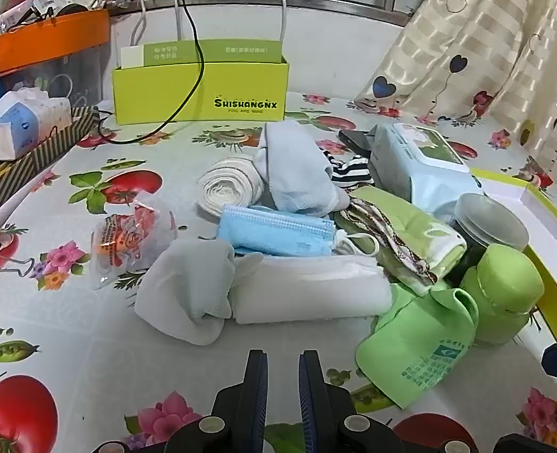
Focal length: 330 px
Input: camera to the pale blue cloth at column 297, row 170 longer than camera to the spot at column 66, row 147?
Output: no
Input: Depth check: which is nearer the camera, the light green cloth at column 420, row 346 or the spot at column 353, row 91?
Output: the light green cloth at column 420, row 346
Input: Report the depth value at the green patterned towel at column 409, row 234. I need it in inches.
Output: 9.1 in
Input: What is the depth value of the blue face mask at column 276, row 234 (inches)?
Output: 9.2 in
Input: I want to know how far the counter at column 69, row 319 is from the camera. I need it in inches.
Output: 7.2 in
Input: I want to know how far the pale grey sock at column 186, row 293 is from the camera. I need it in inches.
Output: 6.8 in
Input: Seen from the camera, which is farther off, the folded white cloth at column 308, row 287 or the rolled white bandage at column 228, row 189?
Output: the rolled white bandage
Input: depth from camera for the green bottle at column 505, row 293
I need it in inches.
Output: 6.4 in
